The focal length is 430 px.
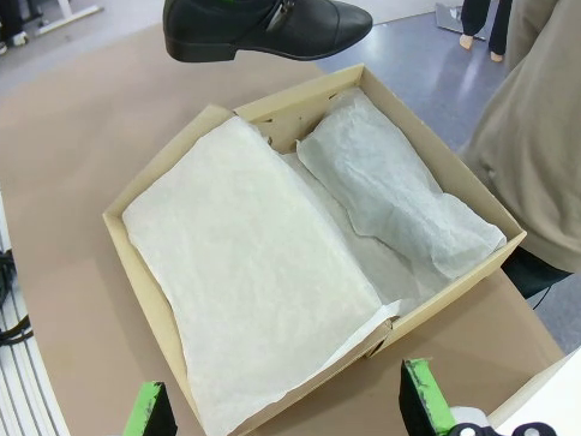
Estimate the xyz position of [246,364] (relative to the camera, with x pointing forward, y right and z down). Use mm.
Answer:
(455, -48, 160)

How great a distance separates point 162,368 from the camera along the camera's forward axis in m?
0.48

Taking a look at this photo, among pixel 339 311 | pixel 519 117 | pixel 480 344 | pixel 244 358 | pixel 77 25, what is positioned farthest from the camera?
pixel 77 25

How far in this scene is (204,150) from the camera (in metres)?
0.53

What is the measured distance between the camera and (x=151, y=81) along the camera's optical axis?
75.0 centimetres

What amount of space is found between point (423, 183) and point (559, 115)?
217mm

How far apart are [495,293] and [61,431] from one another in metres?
0.67

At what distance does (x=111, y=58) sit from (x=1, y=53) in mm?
2408

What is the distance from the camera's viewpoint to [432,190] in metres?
0.52

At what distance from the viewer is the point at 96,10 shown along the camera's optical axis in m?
2.58

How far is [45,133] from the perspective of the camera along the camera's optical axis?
26.85 inches

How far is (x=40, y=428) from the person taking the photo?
0.54 metres

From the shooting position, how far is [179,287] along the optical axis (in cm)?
52.1

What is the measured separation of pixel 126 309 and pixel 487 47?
108.20 inches

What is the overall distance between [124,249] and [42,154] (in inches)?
11.43

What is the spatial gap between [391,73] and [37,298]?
7.052ft

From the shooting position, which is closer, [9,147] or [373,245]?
[373,245]

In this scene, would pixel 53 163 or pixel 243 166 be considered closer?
pixel 243 166

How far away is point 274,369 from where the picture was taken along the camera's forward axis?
1.432 feet

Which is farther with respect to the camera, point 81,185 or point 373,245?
point 81,185

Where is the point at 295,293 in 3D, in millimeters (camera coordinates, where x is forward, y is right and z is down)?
(442, 6, 77)

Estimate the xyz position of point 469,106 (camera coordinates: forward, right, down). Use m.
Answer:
(2.137, 0.954, -0.601)

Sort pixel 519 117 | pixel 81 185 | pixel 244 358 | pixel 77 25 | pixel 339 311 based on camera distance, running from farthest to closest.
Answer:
1. pixel 77 25
2. pixel 81 185
3. pixel 519 117
4. pixel 244 358
5. pixel 339 311
